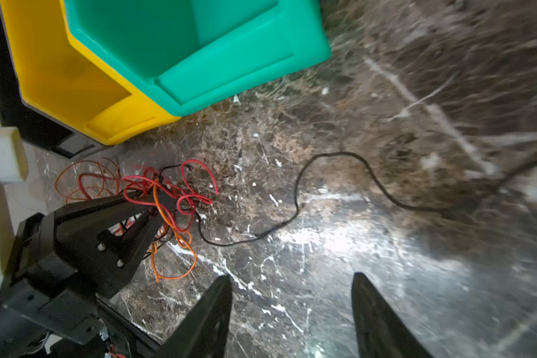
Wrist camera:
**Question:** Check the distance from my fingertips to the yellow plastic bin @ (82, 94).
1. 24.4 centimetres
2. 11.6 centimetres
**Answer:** 1

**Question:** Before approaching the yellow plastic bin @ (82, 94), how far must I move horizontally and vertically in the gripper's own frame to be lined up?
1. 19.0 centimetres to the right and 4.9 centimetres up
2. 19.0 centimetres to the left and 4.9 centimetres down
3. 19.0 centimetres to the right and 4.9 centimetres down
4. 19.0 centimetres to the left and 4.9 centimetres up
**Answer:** 4

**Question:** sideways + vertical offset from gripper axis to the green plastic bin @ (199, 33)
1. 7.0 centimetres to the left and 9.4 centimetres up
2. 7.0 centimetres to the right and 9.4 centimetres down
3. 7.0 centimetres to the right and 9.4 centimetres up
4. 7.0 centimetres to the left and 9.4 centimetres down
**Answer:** 1

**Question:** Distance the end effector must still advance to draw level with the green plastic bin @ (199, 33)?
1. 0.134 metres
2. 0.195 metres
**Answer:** 1

